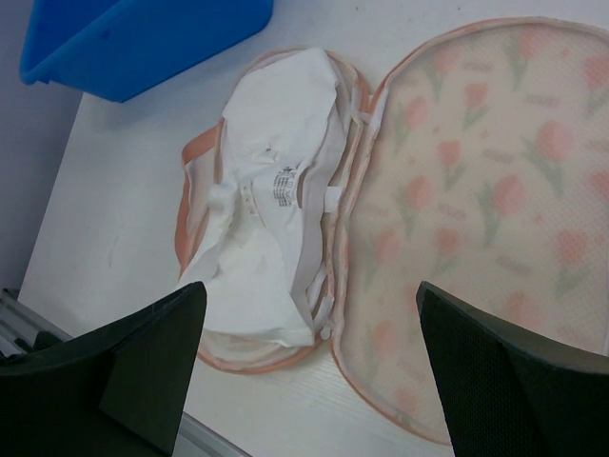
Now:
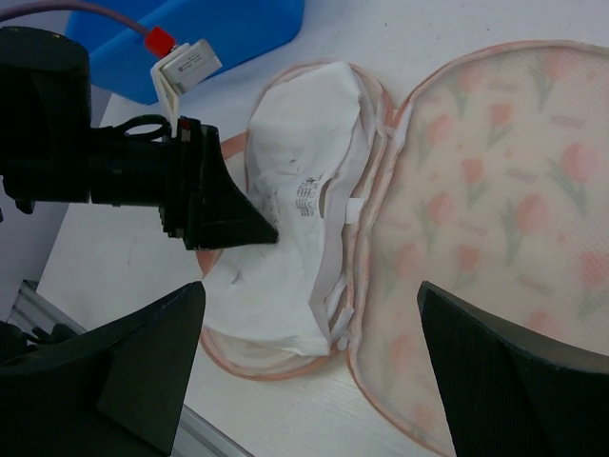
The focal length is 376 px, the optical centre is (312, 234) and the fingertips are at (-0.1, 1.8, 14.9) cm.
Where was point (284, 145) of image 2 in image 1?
[259, 133]
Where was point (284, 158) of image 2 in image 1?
[260, 147]
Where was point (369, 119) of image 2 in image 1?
[345, 106]
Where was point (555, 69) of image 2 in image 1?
[529, 46]
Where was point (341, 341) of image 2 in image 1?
[324, 330]
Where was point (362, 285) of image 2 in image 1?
[341, 273]
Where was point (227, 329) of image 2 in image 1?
[211, 324]
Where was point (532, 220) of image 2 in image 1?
[510, 201]
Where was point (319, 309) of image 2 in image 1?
[301, 300]
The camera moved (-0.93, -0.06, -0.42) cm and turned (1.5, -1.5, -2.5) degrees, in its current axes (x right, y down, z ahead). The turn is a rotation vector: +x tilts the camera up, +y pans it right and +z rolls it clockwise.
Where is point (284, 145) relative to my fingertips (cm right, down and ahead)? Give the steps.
In image 1: (259, 133)
Lens distortion: small
Corrected for the turn = (259, 133) rotated by (-1.5, 1.5, 2.5) degrees = (274, 142)
Parallax in x = 274 - 284 = -10 px
Pixels from centre = 274 - 312 = -38 px
Depth = (focal length × move right - pixels from centre × move ahead) / parallax = (376 × (-0.93) - (-38) × (-0.42)) / (-10) = (-349.68 - 15.96) / (-10) = -365.64 / (-10) = 36.6 cm
Right of the camera = (x - centre x) × depth / focal length = (284 - 312) × 36.6 / 376 = -2.7 cm
Down from the camera = (y - centre y) × depth / focal length = (145 - 234) × 36.6 / 376 = -8.7 cm
Offset = (right, down, depth) - fingertips = (-2.7, -8.7, 36.6) - (-0.1, 1.8, 14.9) = (-2.6, -10.5, 21.7) cm
Between the fingers? no
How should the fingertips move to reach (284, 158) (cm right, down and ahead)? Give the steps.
In image 1: (260, 147)
Lens distortion: small
Corrected for the turn = (260, 147) rotated by (-1.5, 1.5, 2.5) degrees = (274, 156)
Parallax in x = 274 - 284 = -10 px
Pixels from centre = 274 - 312 = -38 px
Depth = (focal length × move right - pixels from centre × move ahead) / parallax = (376 × (-0.93) - (-38) × (-0.42)) / (-10) = (-349.68 - 15.96) / (-10) = -365.64 / (-10) = 36.6 cm
Right of the camera = (x - centre x) × depth / focal length = (284 - 312) × 36.6 / 376 = -2.7 cm
Down from the camera = (y - centre y) × depth / focal length = (158 - 234) × 36.6 / 376 = -7.4 cm
Offset = (right, down, depth) - fingertips = (-2.7, -7.4, 36.6) - (-0.1, 1.8, 14.9) = (-2.6, -9.2, 21.7) cm
Between the fingers? no
